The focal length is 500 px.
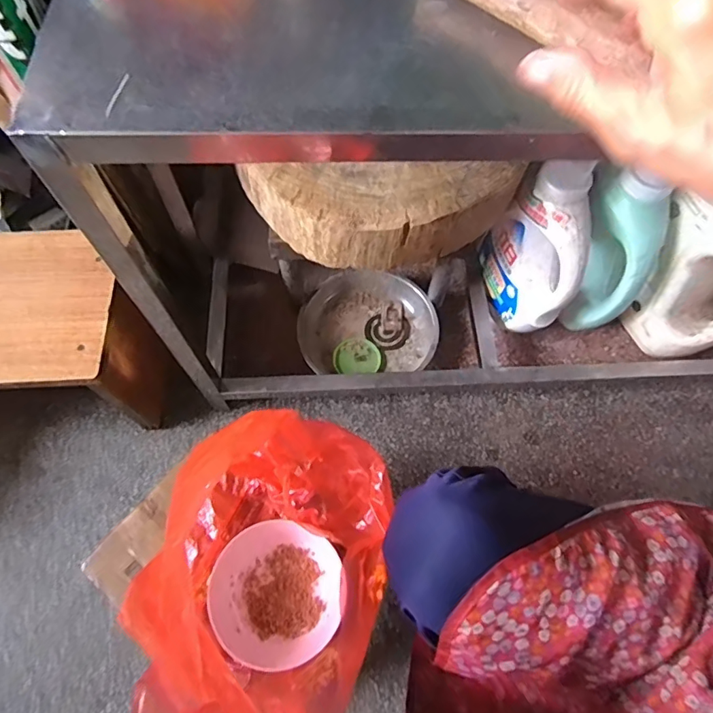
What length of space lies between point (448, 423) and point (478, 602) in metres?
0.446

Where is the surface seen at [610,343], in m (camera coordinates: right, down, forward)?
(0.413, -0.022, 0.807)

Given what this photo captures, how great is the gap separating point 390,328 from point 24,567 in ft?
1.972

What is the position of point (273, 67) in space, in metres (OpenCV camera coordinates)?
(-0.053, -0.182, 0.313)

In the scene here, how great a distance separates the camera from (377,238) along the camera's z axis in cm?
54.2

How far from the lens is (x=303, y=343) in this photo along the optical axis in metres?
0.748

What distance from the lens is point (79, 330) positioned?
1.791ft

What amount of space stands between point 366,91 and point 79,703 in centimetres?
73.4

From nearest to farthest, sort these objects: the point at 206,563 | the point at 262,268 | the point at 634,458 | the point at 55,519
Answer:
1. the point at 206,563
2. the point at 55,519
3. the point at 634,458
4. the point at 262,268

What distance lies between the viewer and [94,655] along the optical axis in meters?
0.618

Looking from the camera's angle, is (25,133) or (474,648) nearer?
(25,133)

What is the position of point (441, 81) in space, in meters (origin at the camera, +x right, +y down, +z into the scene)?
(0.053, -0.170, 0.308)

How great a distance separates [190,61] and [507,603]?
15.63 inches

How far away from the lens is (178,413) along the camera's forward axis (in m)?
0.722

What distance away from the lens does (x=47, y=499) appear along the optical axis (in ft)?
2.219

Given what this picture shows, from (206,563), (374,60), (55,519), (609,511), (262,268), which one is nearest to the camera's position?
(374,60)

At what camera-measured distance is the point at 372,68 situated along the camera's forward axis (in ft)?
1.026

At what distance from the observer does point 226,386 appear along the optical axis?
2.196ft

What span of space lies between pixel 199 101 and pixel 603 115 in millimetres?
223

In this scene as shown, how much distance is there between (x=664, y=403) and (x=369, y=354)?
46.6 cm

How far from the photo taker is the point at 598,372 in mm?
713

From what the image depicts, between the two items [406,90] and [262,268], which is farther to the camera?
[262,268]

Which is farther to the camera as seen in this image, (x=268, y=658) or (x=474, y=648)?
(x=268, y=658)
